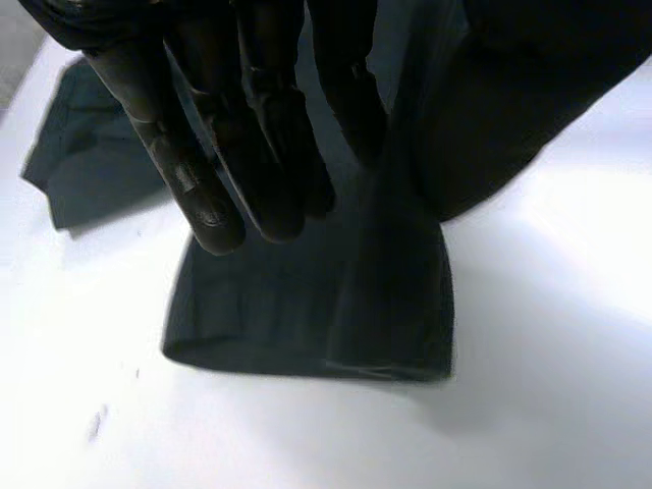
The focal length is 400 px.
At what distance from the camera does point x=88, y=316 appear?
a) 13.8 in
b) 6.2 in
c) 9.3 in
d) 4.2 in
a)
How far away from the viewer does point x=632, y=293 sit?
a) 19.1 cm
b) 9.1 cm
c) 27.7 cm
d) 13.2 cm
a)
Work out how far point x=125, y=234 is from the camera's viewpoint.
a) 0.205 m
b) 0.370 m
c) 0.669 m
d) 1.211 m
b)
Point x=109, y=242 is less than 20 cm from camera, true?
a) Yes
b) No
b)
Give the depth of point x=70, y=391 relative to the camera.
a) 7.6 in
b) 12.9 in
b)
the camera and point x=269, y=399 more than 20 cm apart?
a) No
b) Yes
b)
